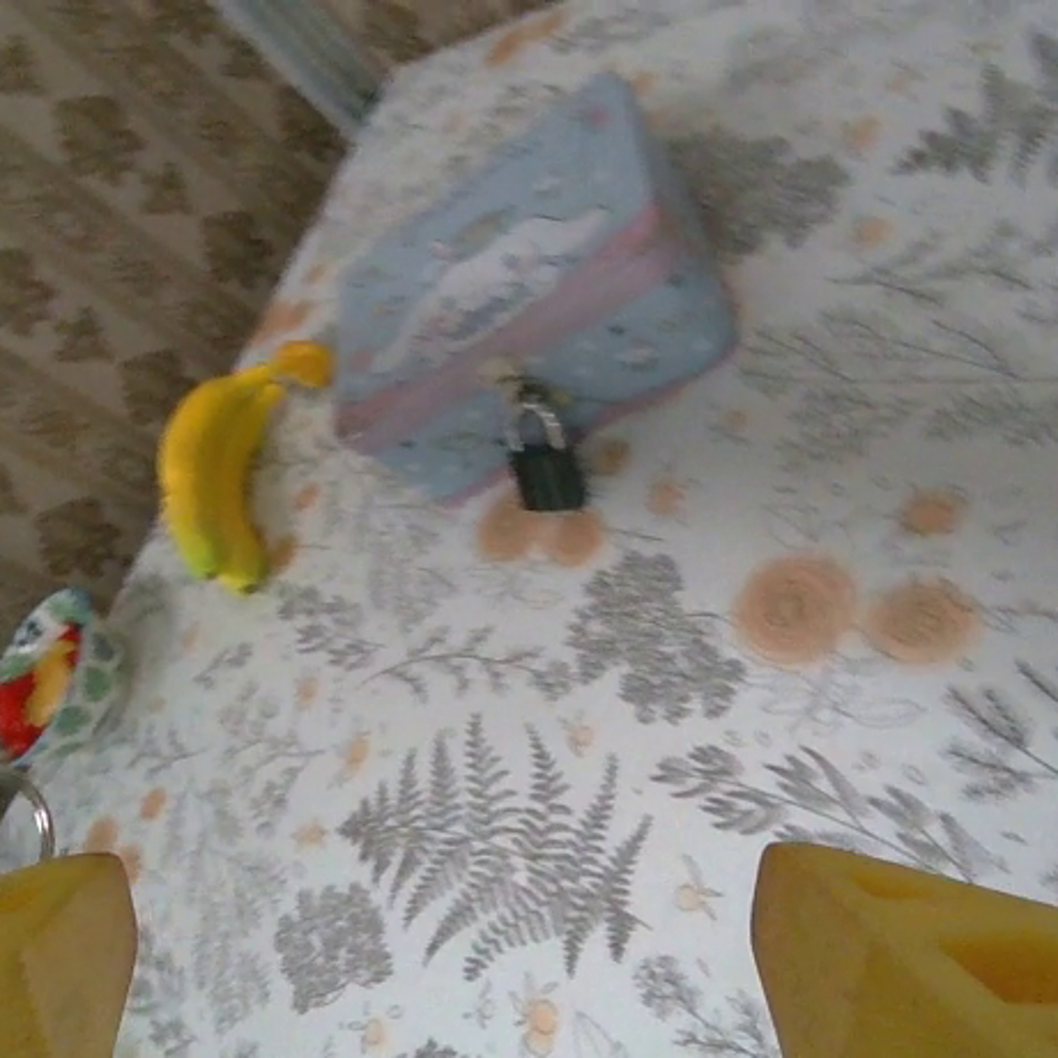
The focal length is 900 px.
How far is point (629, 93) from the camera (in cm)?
38.5
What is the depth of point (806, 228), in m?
0.382
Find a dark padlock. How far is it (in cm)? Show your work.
Position in the image: (546, 465)
Opposite edges: (522, 397), (560, 512)
Size in pixels = √((560 − 522)² + (512 − 397)²) = 121 px
Real size ≈ 5.3 cm
Distance from the camera = focal length × real size ÷ size in pixels = 900 × 5.3 ÷ 121 = 39.4 cm
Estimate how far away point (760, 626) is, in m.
0.318
